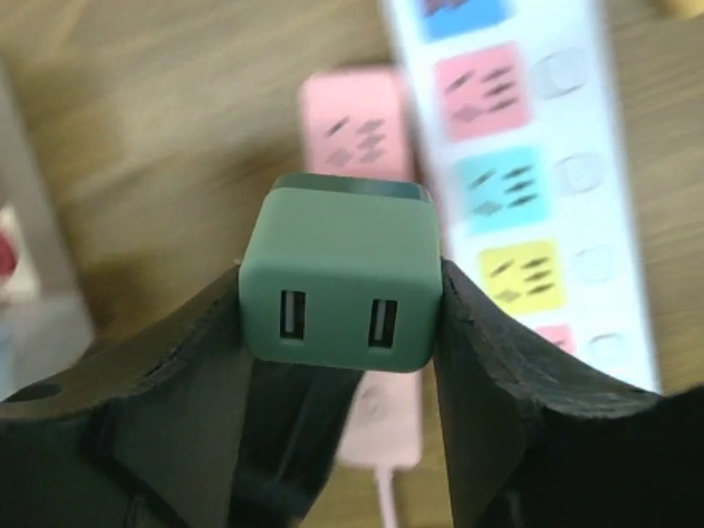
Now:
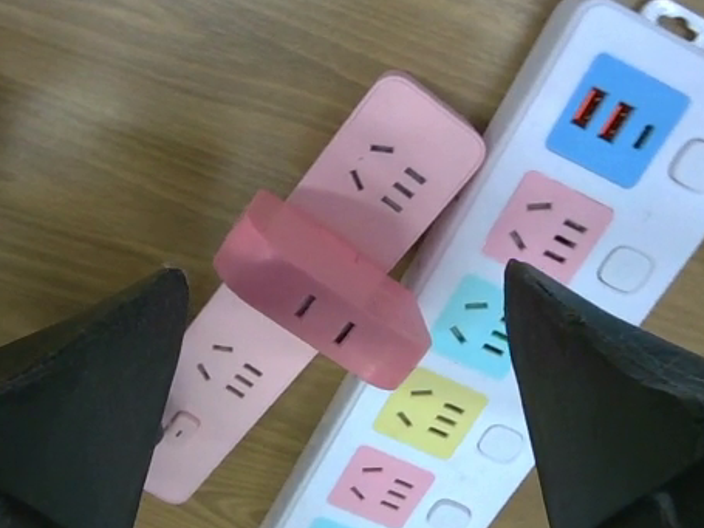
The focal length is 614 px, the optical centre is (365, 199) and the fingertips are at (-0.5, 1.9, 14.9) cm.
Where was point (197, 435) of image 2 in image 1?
[393, 410]
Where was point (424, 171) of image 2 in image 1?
[374, 117]
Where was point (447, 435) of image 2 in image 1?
[552, 285]
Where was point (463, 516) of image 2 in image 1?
[616, 340]
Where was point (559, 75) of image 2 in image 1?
out of view
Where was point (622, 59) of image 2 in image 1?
out of view
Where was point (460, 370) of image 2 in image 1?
[514, 233]
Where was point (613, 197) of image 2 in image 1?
[507, 31]
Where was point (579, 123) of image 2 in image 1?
[435, 9]
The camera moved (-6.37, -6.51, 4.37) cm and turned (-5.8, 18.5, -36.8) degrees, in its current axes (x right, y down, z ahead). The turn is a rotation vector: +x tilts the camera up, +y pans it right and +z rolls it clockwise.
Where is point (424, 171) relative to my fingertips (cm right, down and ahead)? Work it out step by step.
In image 1: (374, 117)
Lens distortion: small
With the camera's turn undone = (374, 117) rotated by (5.8, -18.5, 36.8) degrees = (254, 12)
Shift in x = 254 - 424 = -170 px
Pixels from centre = 254 - 365 = -111 px
Depth = (focal length * move right - pixels from centre * move ahead) / shift = (614 * (-6.37) - (-111) * 4.37) / (-170) = (-3911.18 - (-485.07)) / (-170) = -3426.11 / (-170) = 20.2 cm
Right of the camera = (x - centre x) * depth / focal length = (424 - 365) * 20.2 / 614 = 1.9 cm
Down from the camera = (y - centre y) * depth / focal length = (171 - 199) * 20.2 / 614 = -0.9 cm
From the fingertips = (right, down, depth) - fingertips = (1.9, -0.9, 20.2) - (-0.5, 1.9, 14.9) = (2.4, -2.8, 5.3) cm
Would the fingertips close on that exact spot? no
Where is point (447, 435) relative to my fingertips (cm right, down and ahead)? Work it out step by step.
In image 1: (552, 285)
Lens distortion: small
With the camera's turn undone = (552, 285) rotated by (5.8, -18.5, 36.8) degrees = (295, 254)
Shift in y = 254 - 435 = -181 px
Pixels from centre = 254 - 199 = 55 px
Depth = (focal length * move down - pixels from centre * move ahead) / shift = (614 * (-6.51) - 55 * 4.37) / (-181) = (-3997.14 - 240.35) / (-181) = -4237.49 / (-181) = 23.4 cm
Right of the camera = (x - centre x) * depth / focal length = (447 - 365) * 23.4 / 614 = 3.1 cm
Down from the camera = (y - centre y) * depth / focal length = (435 - 199) * 23.4 / 614 = 9.0 cm
From the fingertips = (right, down, depth) - fingertips = (3.1, 9.0, 23.4) - (-0.5, 1.9, 14.9) = (3.6, 7.1, 8.5) cm
Would the fingertips close on that exact spot? no
